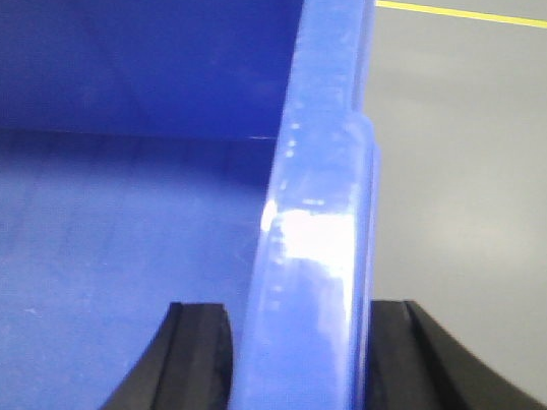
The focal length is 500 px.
| the spot at pixel x=240, y=198 camera depth | 0.30 m |
| camera-to-spot at pixel x=195, y=59 distance | 0.25 m |
| Distance (the spot at pixel x=195, y=59, the spot at pixel x=140, y=310) | 0.14 m |
| nearest pick (the spot at pixel x=274, y=66, the spot at pixel x=358, y=183) | the spot at pixel x=358, y=183 |
| estimated 3D distance, the spot at pixel x=215, y=77 to the spot at pixel x=274, y=66 | 0.04 m |
| the spot at pixel x=203, y=271 depth estimate | 0.28 m |
| depth of the spot at pixel x=140, y=310 | 0.27 m |
| the spot at pixel x=215, y=77 z-depth | 0.25 m |
